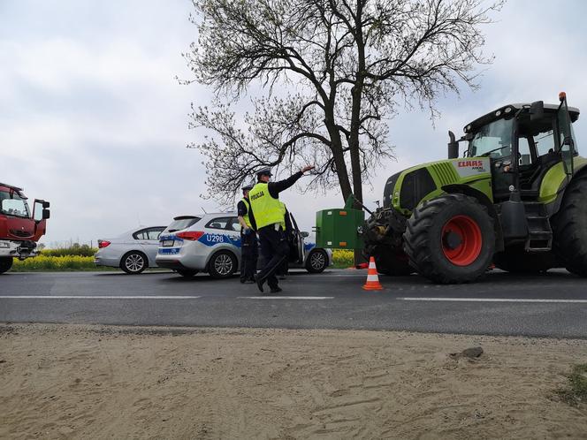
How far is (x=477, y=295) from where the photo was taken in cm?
656

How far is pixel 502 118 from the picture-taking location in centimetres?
857

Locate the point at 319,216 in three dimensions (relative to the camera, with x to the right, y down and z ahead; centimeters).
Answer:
(47, -6, 883)

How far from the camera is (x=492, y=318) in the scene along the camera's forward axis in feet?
16.2

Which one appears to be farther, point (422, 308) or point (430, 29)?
point (430, 29)

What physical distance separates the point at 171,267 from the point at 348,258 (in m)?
8.72

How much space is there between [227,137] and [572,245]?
42.1 feet

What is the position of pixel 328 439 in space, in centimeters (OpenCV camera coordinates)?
(18, 114, 252)

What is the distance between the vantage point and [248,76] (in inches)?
699

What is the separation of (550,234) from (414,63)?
1116cm

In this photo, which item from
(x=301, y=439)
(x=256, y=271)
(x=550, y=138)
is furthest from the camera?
(x=256, y=271)

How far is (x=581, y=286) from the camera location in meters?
7.25

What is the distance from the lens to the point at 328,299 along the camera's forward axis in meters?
6.65

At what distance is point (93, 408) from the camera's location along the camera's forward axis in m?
3.00

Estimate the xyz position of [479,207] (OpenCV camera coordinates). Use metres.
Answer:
(2.99, -0.21, 7.81)

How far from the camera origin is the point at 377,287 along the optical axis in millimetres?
7699

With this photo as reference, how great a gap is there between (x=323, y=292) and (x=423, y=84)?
1247cm

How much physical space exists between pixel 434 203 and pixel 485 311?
2586 mm

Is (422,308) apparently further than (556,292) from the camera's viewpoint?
No

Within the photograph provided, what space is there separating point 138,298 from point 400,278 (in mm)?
4874

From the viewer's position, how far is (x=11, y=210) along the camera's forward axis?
50.2ft

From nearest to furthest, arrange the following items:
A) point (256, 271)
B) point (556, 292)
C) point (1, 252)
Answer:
point (556, 292)
point (256, 271)
point (1, 252)

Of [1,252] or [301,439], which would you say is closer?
[301,439]
